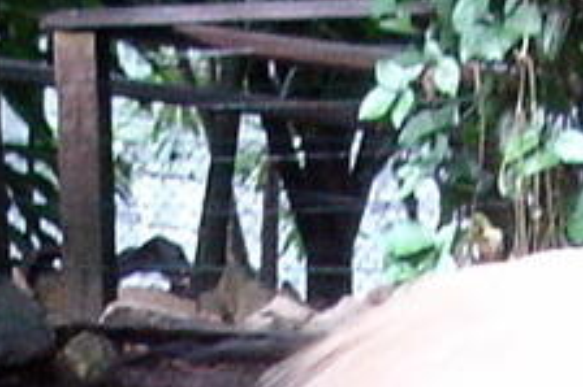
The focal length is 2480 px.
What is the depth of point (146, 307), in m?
6.242
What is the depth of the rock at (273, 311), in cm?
623.2
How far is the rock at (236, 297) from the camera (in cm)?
661.3
